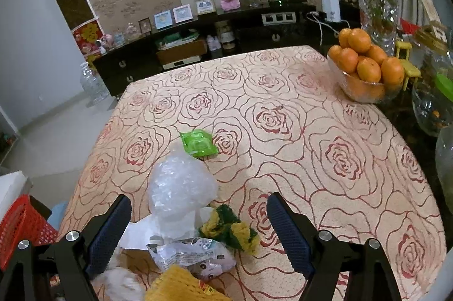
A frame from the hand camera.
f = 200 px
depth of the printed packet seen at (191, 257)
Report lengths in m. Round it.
The camera is 0.16 m from the printed packet seen at (191, 257).
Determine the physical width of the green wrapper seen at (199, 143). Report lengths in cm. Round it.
roughly 5 cm
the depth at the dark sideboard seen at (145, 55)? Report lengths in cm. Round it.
It's about 127 cm away.
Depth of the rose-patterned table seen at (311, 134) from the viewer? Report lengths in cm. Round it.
The depth is 28 cm.
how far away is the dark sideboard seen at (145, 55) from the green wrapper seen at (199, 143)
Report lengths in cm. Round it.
Roughly 123 cm in a straight line.
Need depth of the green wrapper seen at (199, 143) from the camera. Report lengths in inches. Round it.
Roughly 12 in from the viewpoint.
